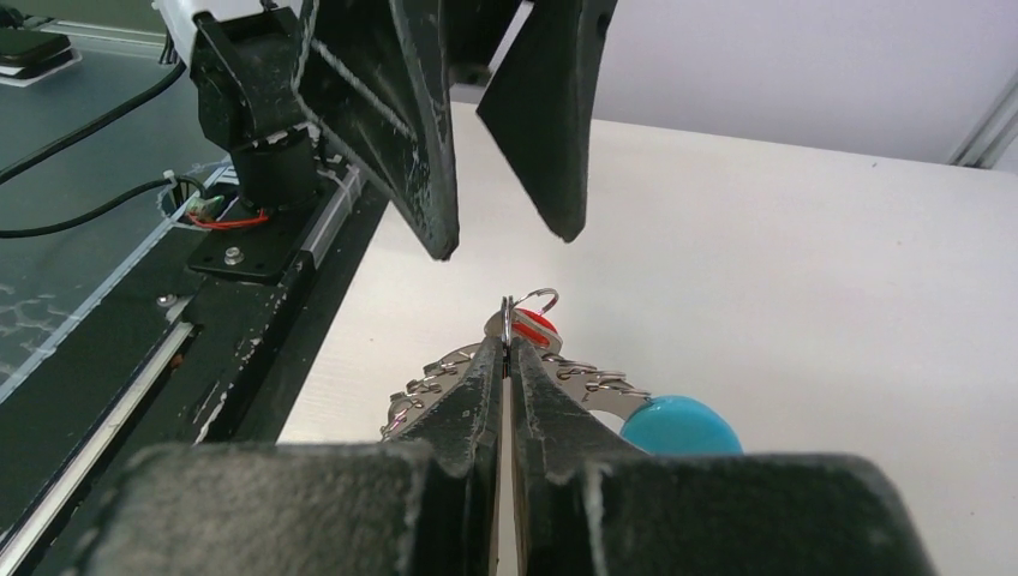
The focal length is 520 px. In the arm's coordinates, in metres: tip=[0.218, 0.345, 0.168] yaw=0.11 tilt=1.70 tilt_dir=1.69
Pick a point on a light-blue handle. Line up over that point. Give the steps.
Light-blue handle: pixel (676, 429)
Where the gripper would land: (490, 552)
Offset right in the picture ≈ 0.051 m
Offset up in the picture ≈ -0.015 m, ignoring height (the point only appears above the landing spot because of the viewpoint)
Picture right, in the arm's axes = (cos(yaw), sin(yaw)) = (cos(0.11), sin(0.11)) = (0.994, 0.110)
Picture up, in the arm's axes = (-sin(yaw), cos(yaw)) = (-0.110, 0.994)
Move = offset right · picture right + offset up · picture up = 0.051 · (0.994, 0.110) + (-0.015) · (-0.110, 0.994) = (0.052, -0.009) m
Target = tip + move = (0.218, 0.345) + (0.052, -0.009) = (0.270, 0.336) m
Length of the move = √(0.052² + (-0.009)²) = 0.053 m
Lined up before the move (within 0.02 m)? 0.053 ≥ 0.02, so no
